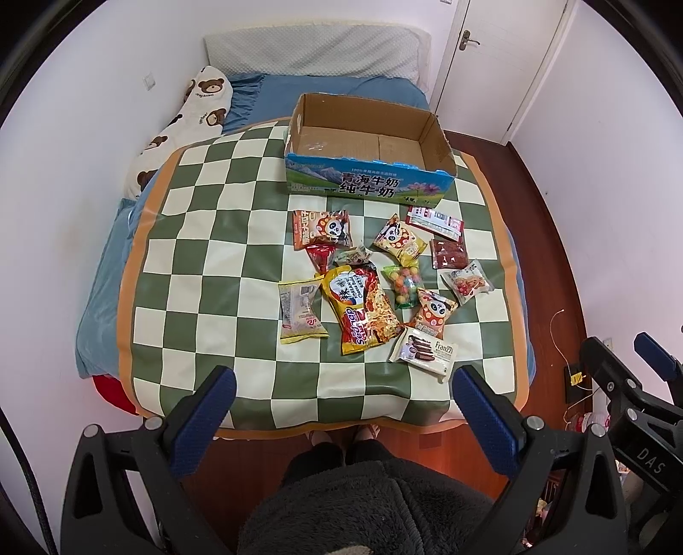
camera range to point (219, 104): 1.15 meters
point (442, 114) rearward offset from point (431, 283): 1.31 meters
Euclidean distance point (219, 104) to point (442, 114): 1.82 meters
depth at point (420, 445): 1.07 meters
